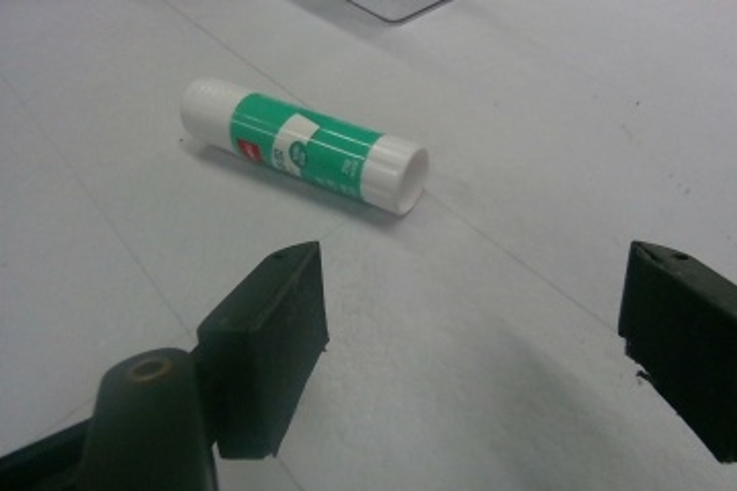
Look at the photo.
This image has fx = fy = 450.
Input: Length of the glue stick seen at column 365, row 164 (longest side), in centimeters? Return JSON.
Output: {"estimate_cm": 9.8}
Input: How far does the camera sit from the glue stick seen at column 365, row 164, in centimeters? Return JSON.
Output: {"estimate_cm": 14.8}
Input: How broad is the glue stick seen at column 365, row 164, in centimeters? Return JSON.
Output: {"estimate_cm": 2.4}
